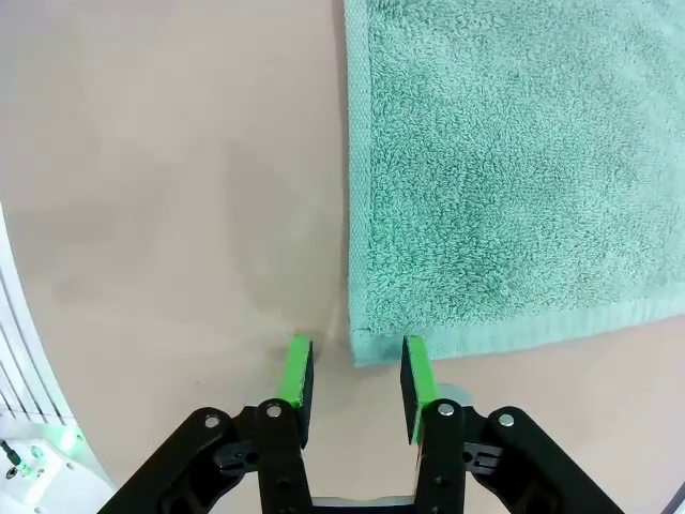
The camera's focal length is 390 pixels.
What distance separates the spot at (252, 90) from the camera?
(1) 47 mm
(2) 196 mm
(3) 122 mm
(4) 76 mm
(3) 122 mm
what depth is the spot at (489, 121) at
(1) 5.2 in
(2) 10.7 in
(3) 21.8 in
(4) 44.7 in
(1) 5.2 in
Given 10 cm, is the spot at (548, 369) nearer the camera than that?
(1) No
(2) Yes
(1) No
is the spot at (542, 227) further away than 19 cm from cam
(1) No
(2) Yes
(1) No
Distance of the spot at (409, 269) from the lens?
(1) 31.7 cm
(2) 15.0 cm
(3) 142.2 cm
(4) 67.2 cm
(2) 15.0 cm
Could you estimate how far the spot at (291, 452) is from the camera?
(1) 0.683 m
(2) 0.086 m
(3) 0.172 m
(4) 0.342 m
(2) 0.086 m
